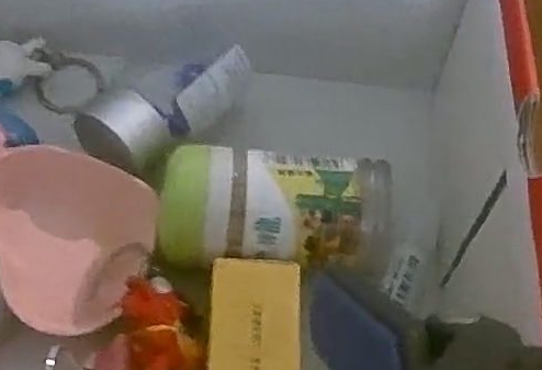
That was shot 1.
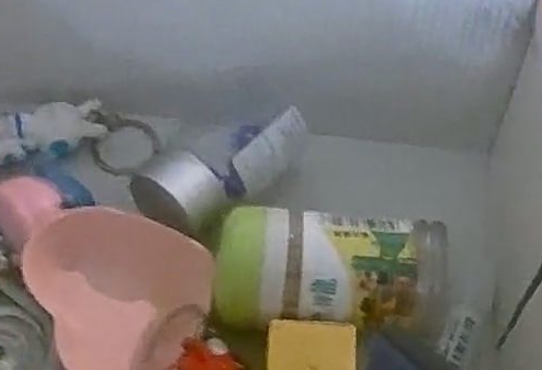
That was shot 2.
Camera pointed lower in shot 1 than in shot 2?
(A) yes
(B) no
(A) yes

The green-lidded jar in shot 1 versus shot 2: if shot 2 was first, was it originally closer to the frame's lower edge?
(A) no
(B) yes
(B) yes

